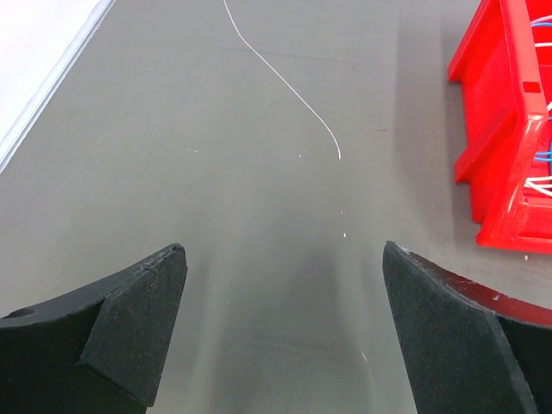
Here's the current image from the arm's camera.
From the camera's viewpoint, the closer of point column 486, row 158 and point column 149, row 77 is point column 486, row 158.
Straight-line distance, point column 168, row 55 to point column 475, row 49: 23.8 cm.
From where the picture was taken, point column 81, row 57 is about 29.1 cm away.
The distance between the lens and point column 323, row 222 is 21.0 cm.
The straight-line distance between point column 323, row 222 and point column 486, row 158 is 9.9 cm.
Point column 475, row 49 is at a depth of 22.6 cm.
